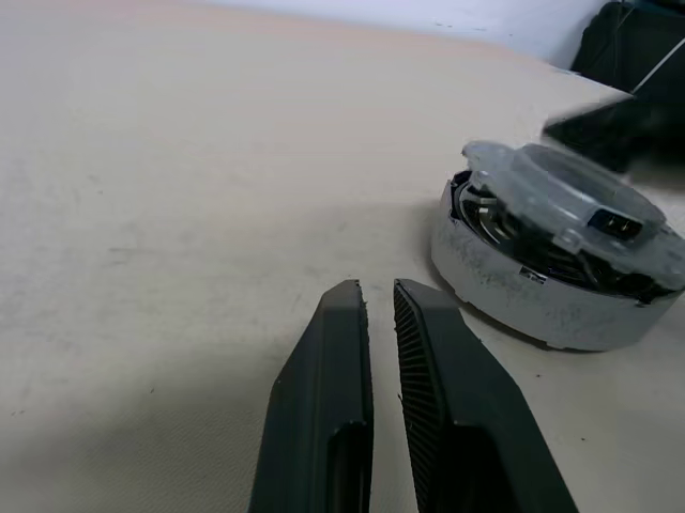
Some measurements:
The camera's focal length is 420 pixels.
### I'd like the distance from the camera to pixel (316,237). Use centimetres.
approximately 17.2 cm

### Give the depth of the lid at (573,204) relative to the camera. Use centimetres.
approximately 14.1 cm

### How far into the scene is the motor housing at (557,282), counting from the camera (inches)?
approximately 5.2 in

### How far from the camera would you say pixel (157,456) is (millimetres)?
approximately 94 mm

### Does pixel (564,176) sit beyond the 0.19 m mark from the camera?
no

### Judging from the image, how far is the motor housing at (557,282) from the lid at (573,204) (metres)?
approximately 0.029 m

